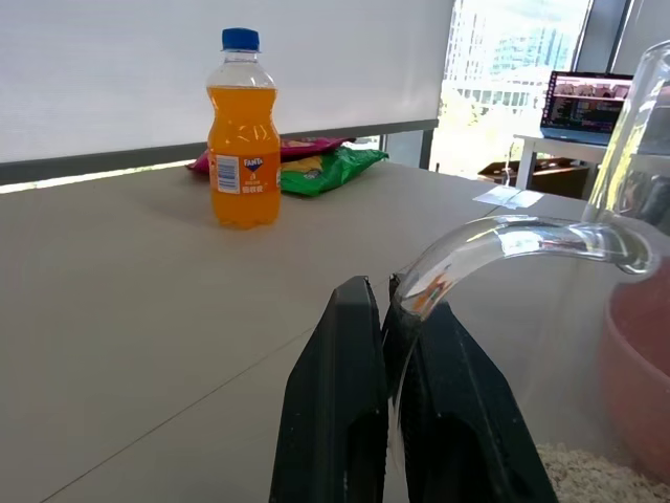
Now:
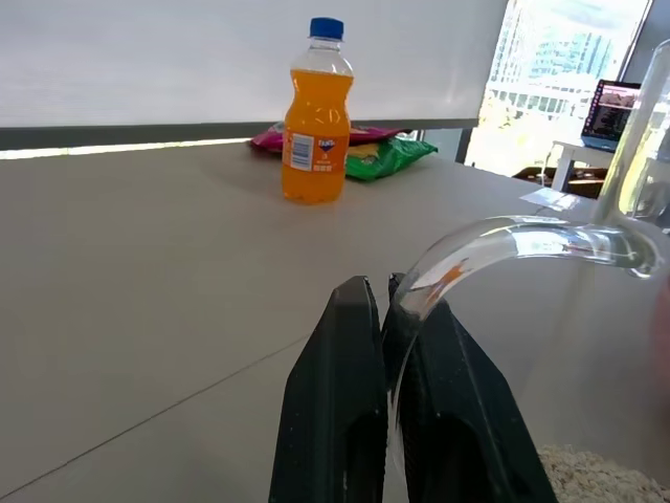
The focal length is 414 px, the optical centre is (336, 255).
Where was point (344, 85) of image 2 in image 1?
[268, 98]
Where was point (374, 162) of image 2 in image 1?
[317, 176]
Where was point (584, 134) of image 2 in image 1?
[543, 126]
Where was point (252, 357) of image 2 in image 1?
[137, 432]
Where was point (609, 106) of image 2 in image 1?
[564, 96]
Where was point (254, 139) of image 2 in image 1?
[194, 162]
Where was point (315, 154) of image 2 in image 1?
[242, 175]
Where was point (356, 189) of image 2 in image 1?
[300, 206]
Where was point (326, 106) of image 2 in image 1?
[249, 123]
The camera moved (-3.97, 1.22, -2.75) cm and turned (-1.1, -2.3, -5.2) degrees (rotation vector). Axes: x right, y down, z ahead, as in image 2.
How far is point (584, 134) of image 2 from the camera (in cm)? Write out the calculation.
In image 1: (543, 126)
Lens distortion: small
With the camera's turn undone = (543, 126) rotated by (1.1, 2.3, 5.2) degrees = (577, 135)
Parallax in x = 577 - 584 = -7 px, too small to triangulate
Depth by eye: about 131.5 cm
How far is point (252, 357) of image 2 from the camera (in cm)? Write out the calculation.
In image 1: (137, 432)
Lens distortion: small
With the camera's turn undone = (137, 432) rotated by (1.1, 2.3, 5.2) degrees = (144, 402)
Parallax in x = 144 - 252 = -108 px
Pixels from centre = 144 - 336 = -192 px
Depth = (focal length * move right - pixels from centre * move ahead) / parallax = (414 * (-3.97) - (-192) * (-2.75)) / (-108) = (-1643.58 - 528) / (-108) = -2171.58 / (-108) = 20.1 cm
